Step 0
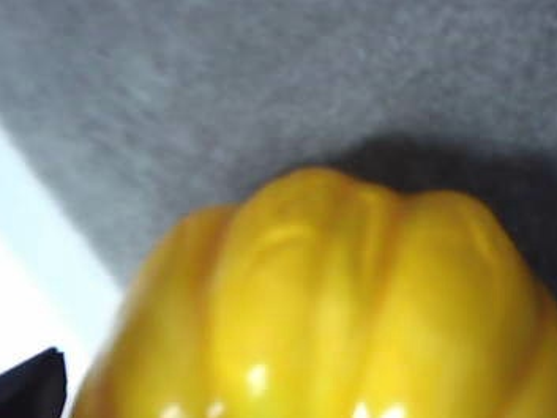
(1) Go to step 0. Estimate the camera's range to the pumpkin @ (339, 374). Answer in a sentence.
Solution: It's about 86 mm away.
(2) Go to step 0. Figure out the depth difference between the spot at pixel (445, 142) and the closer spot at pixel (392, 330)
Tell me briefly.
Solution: 38 mm, approximately.
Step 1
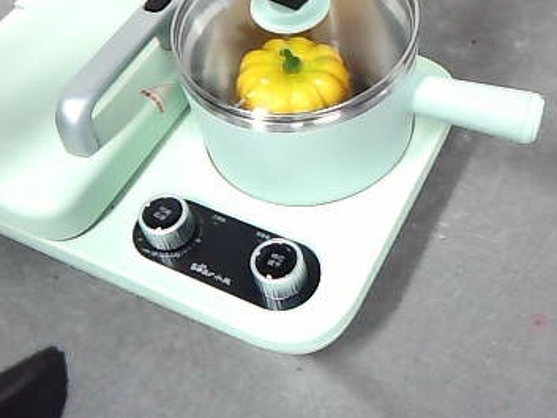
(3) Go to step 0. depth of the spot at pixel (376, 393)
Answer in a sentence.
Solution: The camera is 84 mm from the spot at pixel (376, 393).
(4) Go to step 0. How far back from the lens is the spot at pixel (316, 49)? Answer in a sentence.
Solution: The depth is 125 mm.
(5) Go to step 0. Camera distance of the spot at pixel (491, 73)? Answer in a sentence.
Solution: I'd estimate 118 mm.
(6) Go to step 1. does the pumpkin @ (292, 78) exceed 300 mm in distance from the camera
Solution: yes
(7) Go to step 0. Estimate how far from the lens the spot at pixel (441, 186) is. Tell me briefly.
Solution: 128 mm.
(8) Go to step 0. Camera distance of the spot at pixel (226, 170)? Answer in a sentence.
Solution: It's about 138 mm away.
